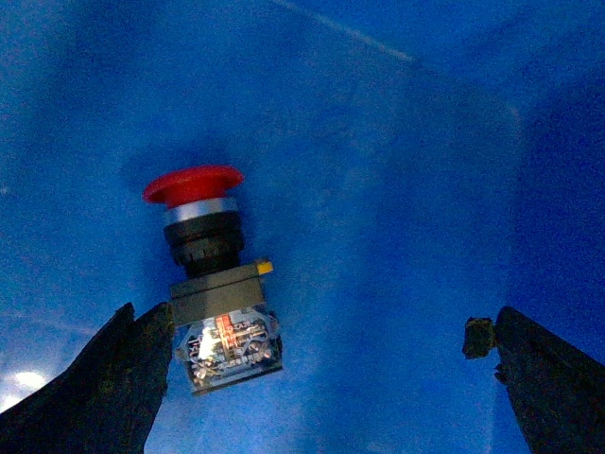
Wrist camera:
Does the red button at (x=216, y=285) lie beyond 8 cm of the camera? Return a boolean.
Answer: True
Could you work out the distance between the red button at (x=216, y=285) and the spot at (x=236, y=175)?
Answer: 4.3 cm.
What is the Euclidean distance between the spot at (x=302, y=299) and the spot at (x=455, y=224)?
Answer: 10.1 cm.
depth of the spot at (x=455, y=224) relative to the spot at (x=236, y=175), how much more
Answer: 6.9 cm.
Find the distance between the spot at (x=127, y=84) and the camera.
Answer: 17.3 cm.
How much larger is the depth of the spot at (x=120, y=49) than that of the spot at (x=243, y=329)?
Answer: 3.2 cm.
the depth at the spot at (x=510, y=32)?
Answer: 19.9 cm.
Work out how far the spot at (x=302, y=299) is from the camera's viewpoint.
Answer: 18.1 cm.
